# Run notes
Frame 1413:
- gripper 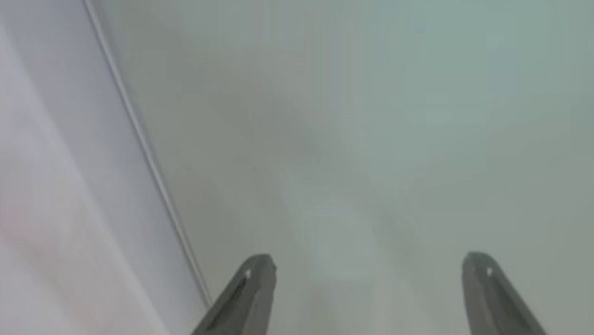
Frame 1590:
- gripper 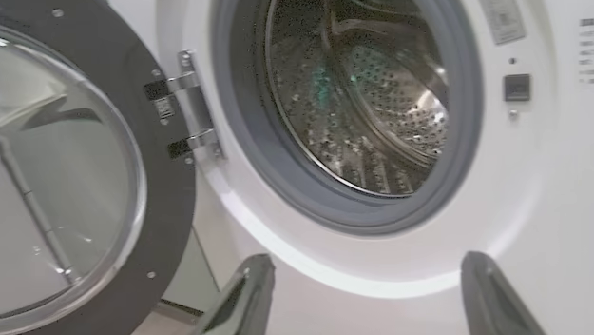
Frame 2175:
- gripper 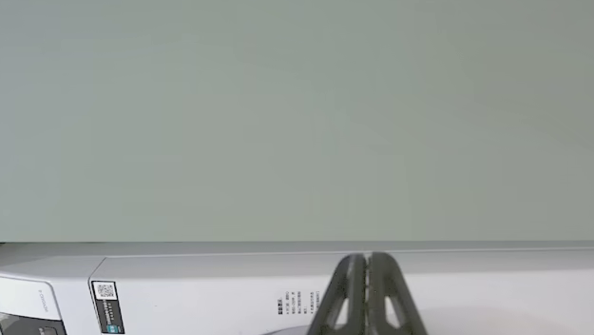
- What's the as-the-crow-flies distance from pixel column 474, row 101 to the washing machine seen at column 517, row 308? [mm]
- 258 mm
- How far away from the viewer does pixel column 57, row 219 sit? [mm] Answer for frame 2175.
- 523 mm
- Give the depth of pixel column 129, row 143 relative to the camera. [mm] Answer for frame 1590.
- 591 mm
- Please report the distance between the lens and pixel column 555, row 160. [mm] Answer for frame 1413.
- 197 mm
